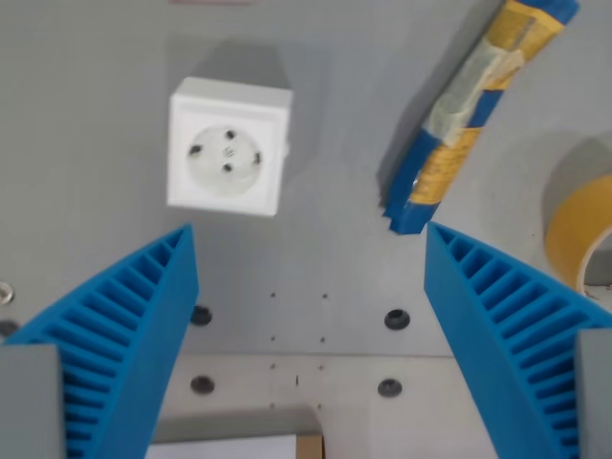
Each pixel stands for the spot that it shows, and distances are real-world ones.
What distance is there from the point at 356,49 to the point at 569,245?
174mm

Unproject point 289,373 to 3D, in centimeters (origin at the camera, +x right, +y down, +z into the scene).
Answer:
(-1.3, 9.7, 43.1)

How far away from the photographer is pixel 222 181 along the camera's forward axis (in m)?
0.33

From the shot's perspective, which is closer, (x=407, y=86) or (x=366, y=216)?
(x=407, y=86)

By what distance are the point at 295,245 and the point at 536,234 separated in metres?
0.16

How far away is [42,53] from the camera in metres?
0.33

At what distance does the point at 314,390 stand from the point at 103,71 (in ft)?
0.87

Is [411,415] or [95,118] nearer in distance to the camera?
[95,118]

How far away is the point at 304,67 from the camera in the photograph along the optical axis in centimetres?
33.8

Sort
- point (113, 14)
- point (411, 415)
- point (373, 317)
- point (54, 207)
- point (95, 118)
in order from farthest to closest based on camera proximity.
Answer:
1. point (411, 415)
2. point (373, 317)
3. point (54, 207)
4. point (95, 118)
5. point (113, 14)

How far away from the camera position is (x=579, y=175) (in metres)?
0.37

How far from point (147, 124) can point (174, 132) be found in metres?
0.06

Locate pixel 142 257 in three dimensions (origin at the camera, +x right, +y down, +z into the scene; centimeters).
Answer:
(-3.6, 0.3, 12.9)

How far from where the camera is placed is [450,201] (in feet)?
1.23

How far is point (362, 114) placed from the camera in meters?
0.35

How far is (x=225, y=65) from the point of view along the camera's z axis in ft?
1.11

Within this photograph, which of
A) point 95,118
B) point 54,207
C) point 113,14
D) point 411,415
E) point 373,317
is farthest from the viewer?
point 411,415

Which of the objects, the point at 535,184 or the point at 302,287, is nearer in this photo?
the point at 535,184

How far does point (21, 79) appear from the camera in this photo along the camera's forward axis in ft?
1.12

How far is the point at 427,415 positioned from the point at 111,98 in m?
0.32

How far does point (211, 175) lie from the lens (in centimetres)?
32.4

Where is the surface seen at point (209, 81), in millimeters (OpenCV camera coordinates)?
(-56, -92, 335)

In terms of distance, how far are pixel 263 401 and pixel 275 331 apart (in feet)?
0.21
